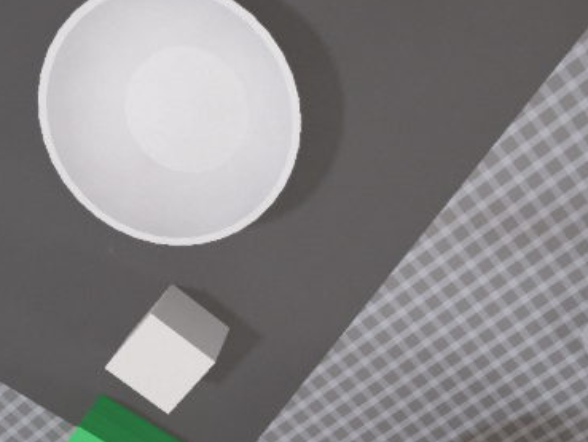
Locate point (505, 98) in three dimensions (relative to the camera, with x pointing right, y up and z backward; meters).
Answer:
(0.088, 0.051, -0.275)

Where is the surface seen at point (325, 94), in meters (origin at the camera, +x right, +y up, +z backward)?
(0.014, 0.052, -0.282)

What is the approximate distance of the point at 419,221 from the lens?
0.29 meters

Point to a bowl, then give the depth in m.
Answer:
[169,112], 0.286 m

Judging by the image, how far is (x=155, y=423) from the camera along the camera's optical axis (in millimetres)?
334

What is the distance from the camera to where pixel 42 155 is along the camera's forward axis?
0.30 m

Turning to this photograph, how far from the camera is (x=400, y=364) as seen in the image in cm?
31.4

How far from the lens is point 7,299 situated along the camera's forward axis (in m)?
0.32

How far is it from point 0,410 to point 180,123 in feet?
0.58

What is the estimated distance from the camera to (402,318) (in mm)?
307

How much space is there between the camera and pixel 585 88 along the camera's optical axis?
0.891ft

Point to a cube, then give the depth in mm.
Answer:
[169, 350], 284 mm

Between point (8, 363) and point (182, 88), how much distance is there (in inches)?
6.37

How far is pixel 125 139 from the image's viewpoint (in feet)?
0.95
